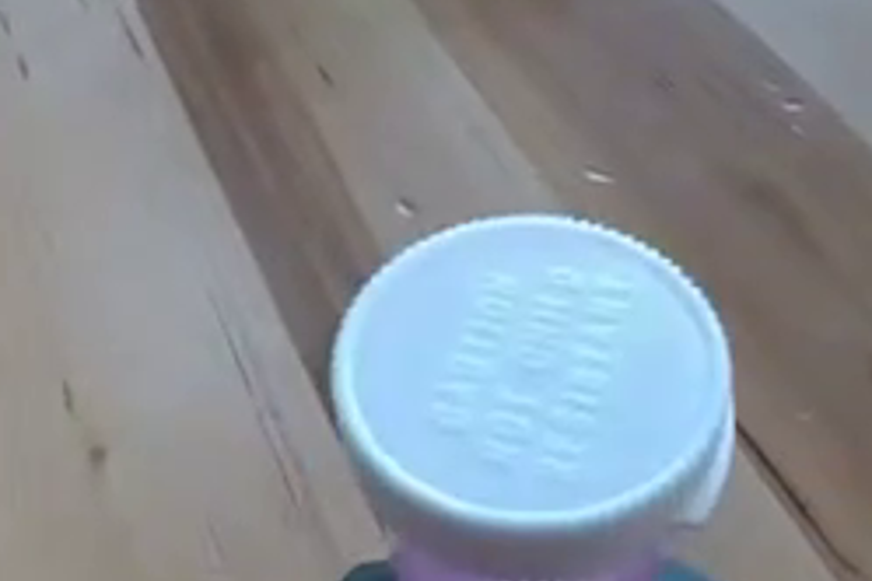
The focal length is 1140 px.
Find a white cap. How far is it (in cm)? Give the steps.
Position in the image: (527, 372)
Edge pixels: (334, 397), (730, 397)
Span in the image = 730 - 334 = 396 px
Real span ≈ 2.5 cm
Depth = focal length × real span / span in the image = 1140 × 2.5 / 396 = 7.2 cm
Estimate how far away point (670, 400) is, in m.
0.071
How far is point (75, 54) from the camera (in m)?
0.204
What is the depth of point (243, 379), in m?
0.154
